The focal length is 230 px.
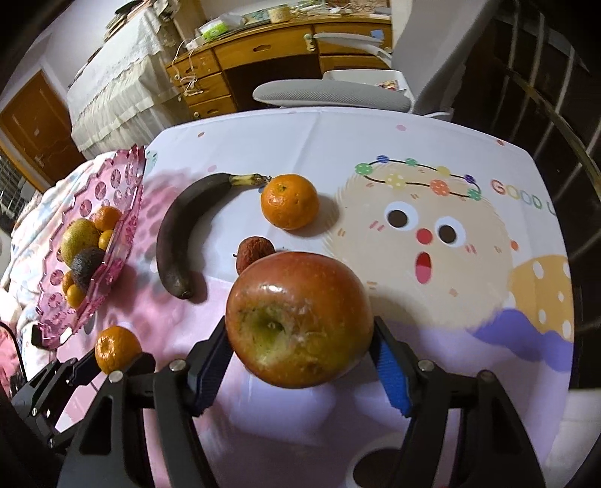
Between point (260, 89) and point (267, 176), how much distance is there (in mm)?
193

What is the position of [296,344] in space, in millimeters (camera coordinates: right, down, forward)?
(-2, 32, 82)

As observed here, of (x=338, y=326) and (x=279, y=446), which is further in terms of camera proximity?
(x=279, y=446)

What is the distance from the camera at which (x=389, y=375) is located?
0.265 feet

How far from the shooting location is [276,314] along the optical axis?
8.6cm

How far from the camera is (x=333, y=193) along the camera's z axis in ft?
0.65

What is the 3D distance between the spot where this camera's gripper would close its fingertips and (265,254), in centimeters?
5.7

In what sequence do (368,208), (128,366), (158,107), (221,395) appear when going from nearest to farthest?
(128,366)
(221,395)
(368,208)
(158,107)

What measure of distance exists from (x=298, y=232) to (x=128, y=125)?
1.73 metres

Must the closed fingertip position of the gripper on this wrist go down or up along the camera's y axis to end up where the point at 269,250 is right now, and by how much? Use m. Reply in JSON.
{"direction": "up", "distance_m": 0.043}

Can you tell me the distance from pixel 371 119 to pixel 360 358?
273 mm

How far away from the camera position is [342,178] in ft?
0.67

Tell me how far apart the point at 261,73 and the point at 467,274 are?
5.166ft

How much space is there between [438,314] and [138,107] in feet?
5.48

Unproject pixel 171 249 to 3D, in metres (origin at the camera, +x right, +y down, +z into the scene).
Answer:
(-0.116, -0.009, 0.182)

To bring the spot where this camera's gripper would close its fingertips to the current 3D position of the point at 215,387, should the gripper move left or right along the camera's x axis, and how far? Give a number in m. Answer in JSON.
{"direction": "left", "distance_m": 0.037}

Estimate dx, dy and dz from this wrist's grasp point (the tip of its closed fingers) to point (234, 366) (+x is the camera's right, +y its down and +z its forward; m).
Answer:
(-0.051, 0.043, 0.022)

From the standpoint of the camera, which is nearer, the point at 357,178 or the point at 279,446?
the point at 279,446

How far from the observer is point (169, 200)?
247mm

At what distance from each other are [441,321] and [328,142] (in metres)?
0.21

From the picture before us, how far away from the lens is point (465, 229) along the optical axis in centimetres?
16.0

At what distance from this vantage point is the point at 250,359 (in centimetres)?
8.8

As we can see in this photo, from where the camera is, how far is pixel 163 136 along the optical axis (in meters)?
0.35

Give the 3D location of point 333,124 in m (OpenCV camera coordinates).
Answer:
(0.039, -0.166, 0.247)

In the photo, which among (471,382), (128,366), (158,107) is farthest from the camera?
(158,107)

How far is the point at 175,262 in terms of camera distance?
0.580ft
